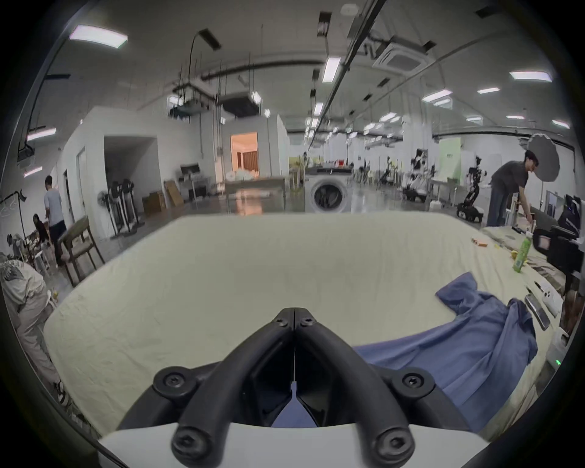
Find the distance between point [193, 283] and the camera. Use cm. Answer in JSON.

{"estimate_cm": 41.4}

Can you tell how far point [277, 220] is from the camera (cm)? Answer in JSON.

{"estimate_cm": 91.0}

100 cm: is point [170, 262] farther than that from the camera? Answer in JSON.

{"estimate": false}

Say whether point [146, 220] is located less than 800 cm from the camera that shot this. Answer in JSON.

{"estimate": true}

